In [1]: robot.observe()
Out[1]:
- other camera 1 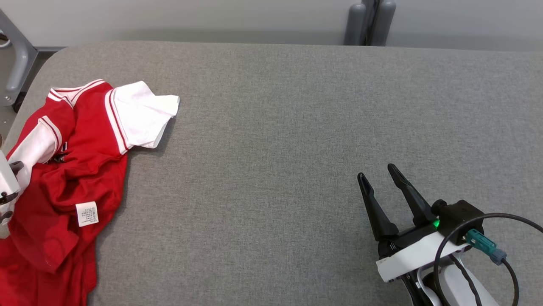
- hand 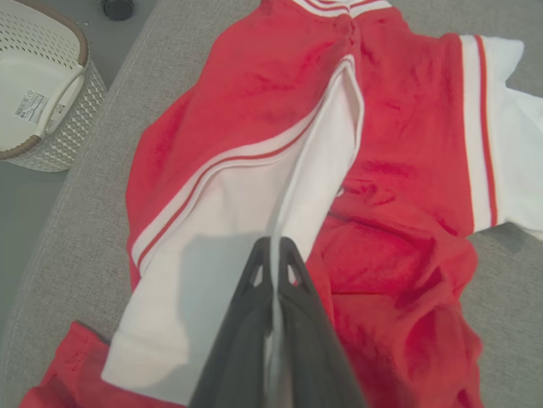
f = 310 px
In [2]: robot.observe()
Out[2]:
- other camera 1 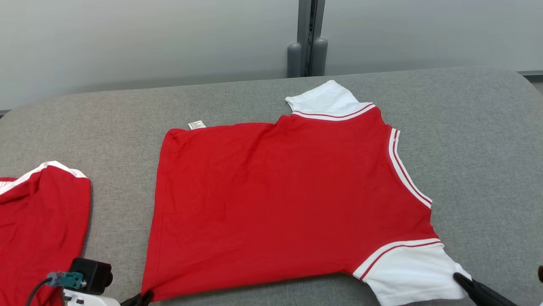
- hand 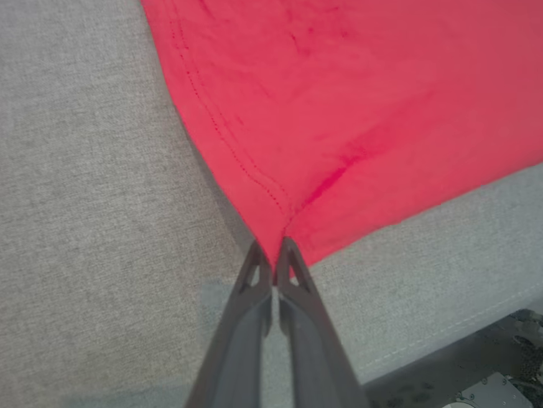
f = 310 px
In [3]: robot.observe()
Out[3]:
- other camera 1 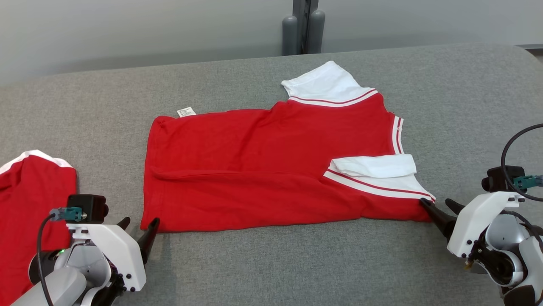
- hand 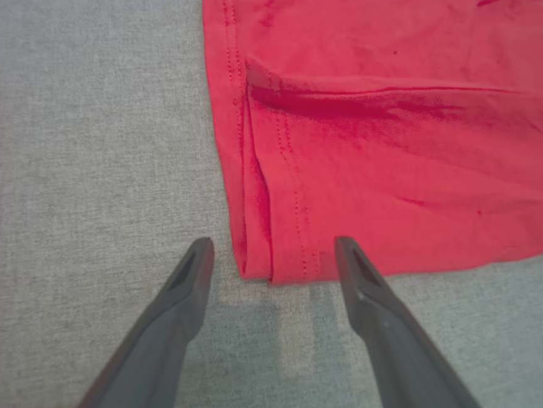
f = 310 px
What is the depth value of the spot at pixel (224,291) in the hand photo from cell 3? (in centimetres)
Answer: ~12.8 cm
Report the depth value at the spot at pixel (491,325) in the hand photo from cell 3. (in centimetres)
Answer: ~14.1 cm
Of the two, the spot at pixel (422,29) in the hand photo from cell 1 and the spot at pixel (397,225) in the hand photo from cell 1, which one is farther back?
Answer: the spot at pixel (422,29) in the hand photo from cell 1
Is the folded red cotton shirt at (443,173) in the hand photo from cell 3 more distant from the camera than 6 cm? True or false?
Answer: true
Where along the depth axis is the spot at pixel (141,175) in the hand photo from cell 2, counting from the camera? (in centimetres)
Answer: ~15.5 cm
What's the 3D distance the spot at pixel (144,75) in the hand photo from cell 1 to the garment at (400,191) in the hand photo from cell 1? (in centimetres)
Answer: ~18.6 cm
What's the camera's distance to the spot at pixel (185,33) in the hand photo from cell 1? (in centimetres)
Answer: ~22.0 cm
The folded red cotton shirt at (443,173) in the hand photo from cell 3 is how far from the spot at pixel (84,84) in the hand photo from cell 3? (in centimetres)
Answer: ~18.6 cm
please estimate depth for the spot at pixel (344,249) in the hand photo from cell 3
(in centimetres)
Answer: ~9.5 cm
